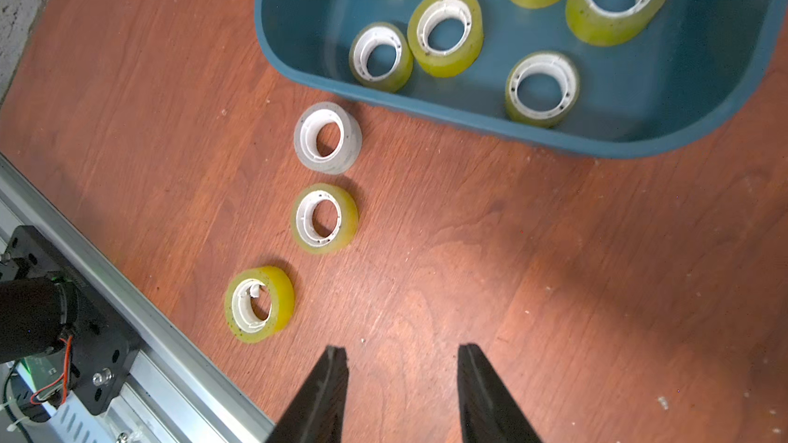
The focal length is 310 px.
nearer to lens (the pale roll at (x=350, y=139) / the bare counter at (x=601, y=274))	the bare counter
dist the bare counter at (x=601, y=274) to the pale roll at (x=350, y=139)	17.5 cm
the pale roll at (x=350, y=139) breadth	5.0 cm
